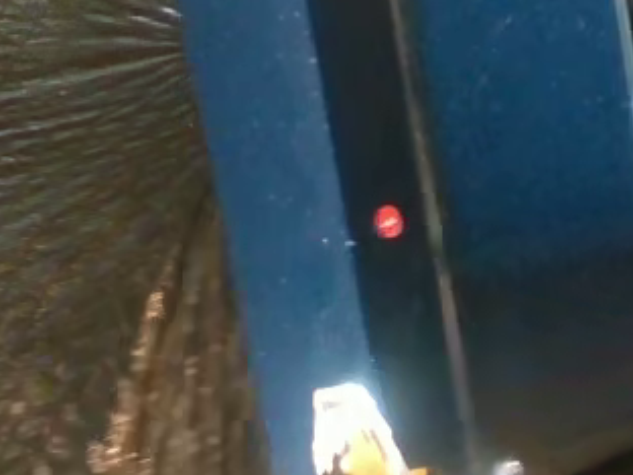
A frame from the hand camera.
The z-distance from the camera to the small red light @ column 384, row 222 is 42.1 cm.
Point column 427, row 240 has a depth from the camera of 40.9 cm.
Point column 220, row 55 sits 41.1 cm from the camera.
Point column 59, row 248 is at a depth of 32.5 cm.
